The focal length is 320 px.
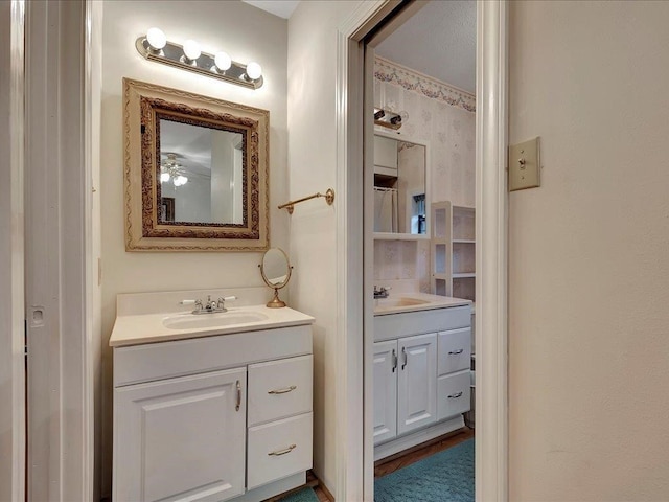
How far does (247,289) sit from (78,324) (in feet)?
3.93

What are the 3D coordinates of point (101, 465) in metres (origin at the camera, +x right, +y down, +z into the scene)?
(-1.02, 0.94, 1.41)

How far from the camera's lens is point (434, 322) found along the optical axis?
192 centimetres

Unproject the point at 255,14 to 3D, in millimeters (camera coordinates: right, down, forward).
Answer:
(-462, -1387, 1881)

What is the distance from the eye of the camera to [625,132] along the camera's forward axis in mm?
601

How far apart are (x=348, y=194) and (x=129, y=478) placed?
1355mm

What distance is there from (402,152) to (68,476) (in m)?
2.30

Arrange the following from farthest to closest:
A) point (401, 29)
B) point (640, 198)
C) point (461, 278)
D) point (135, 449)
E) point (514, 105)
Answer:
point (461, 278) → point (401, 29) → point (135, 449) → point (514, 105) → point (640, 198)

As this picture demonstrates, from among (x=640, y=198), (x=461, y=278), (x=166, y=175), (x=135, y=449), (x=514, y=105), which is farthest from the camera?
(x=461, y=278)

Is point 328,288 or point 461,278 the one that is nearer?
point 328,288

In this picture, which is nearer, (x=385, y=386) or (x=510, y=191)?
(x=510, y=191)

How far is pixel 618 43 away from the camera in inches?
24.0

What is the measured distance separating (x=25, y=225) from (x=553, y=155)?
1073 millimetres

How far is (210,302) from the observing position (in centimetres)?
168

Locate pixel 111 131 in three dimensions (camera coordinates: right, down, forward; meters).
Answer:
(-1.07, -0.57, 1.54)

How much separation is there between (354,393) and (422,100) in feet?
7.20

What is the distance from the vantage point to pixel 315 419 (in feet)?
5.44

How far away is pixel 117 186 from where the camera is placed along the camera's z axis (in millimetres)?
1555

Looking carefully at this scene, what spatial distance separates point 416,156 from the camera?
2.38 meters

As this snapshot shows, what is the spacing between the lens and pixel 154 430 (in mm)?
1204

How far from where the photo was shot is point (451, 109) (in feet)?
8.76

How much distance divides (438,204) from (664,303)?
2.00 m

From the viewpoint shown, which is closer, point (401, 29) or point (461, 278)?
point (401, 29)
